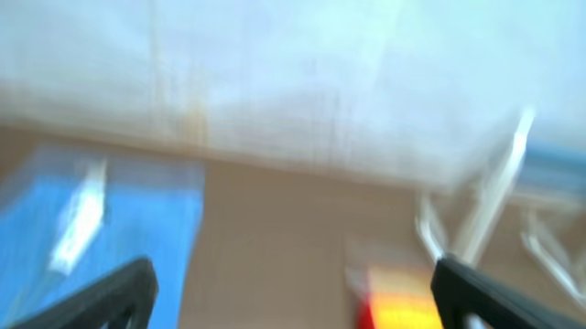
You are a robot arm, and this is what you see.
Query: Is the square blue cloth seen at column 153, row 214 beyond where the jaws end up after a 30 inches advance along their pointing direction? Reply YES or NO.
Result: NO.
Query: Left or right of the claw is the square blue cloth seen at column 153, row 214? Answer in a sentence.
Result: For the square blue cloth seen at column 153, row 214, it's left.
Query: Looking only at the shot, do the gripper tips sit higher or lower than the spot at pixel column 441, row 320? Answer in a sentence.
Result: In the shot, the gripper tips appear higher than the spot at pixel column 441, row 320.
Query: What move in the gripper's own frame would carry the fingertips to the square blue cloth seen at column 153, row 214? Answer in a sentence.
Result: Using the gripper's own axes, the move from the fingertips to the square blue cloth seen at column 153, row 214 is 9.2 inches left, 8.2 inches down and 11.9 inches forward.
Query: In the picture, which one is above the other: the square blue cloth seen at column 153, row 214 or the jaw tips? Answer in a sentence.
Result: In the picture, the square blue cloth seen at column 153, row 214 is above the jaw tips.
